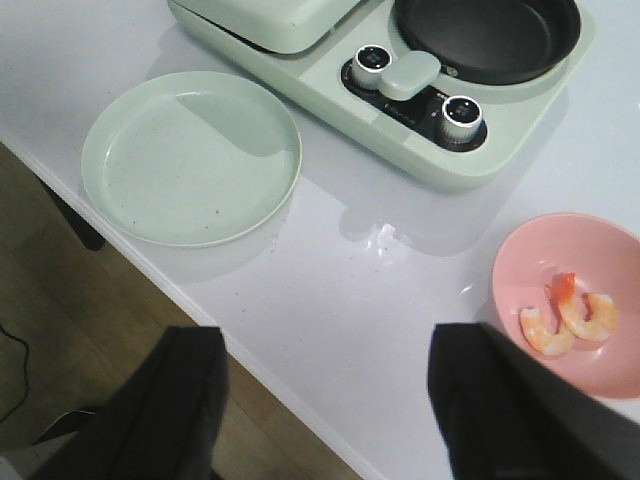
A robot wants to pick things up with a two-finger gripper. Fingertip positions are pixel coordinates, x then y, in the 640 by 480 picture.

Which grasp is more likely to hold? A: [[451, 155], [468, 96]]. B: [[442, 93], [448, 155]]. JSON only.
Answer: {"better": "A", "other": "blocked"}

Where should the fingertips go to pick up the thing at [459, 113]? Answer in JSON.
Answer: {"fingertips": [[453, 90], [455, 160]]}

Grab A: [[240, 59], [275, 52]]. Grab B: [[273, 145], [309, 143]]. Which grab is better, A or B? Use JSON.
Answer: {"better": "B", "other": "misses"}

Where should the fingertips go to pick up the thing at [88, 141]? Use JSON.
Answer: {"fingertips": [[269, 141], [306, 132]]}

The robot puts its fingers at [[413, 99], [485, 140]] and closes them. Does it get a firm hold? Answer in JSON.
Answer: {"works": false, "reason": "finger_hits_object"}

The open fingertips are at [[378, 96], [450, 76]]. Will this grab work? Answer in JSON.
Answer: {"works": false, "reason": "finger_hits_object"}

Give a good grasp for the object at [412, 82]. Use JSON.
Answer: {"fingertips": [[357, 82], [452, 109]]}

